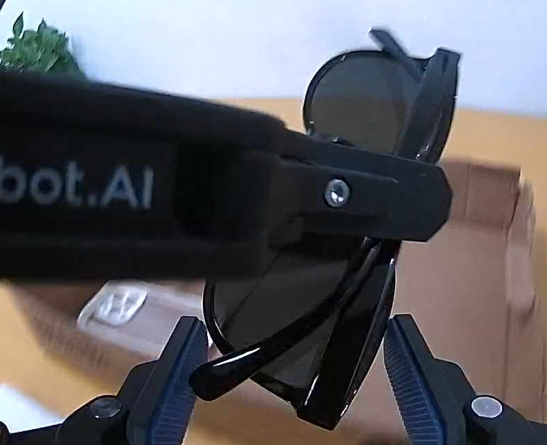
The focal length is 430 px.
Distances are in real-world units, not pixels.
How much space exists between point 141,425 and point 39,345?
39.4cm

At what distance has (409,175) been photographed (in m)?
0.094

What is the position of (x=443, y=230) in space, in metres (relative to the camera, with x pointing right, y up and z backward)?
(0.199, -0.010, -0.469)

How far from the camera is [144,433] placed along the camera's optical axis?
75mm

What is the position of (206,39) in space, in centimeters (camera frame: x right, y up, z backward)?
(-17.7, 47.1, -101.6)

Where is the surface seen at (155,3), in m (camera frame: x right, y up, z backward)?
(-0.328, 0.593, -1.011)

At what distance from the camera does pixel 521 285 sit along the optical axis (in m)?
0.286

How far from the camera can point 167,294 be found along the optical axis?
1.414 feet

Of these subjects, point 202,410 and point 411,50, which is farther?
point 411,50

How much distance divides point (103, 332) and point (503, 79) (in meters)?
0.875

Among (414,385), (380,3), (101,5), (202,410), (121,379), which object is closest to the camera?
(414,385)

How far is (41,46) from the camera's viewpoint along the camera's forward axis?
1.106 m

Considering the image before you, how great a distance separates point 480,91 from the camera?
2.672 ft

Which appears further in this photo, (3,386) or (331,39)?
(331,39)

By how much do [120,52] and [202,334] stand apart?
124.5 centimetres

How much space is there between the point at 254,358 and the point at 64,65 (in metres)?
1.353

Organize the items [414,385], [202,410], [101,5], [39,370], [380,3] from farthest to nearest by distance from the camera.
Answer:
[101,5], [380,3], [39,370], [202,410], [414,385]

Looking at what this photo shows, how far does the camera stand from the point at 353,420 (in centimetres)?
20.6

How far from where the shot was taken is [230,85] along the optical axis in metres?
1.065

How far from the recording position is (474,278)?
1.289 feet

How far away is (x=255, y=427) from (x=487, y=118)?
2.586 ft

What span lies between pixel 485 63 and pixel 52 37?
123.8 cm

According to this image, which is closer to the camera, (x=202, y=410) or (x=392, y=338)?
(x=392, y=338)
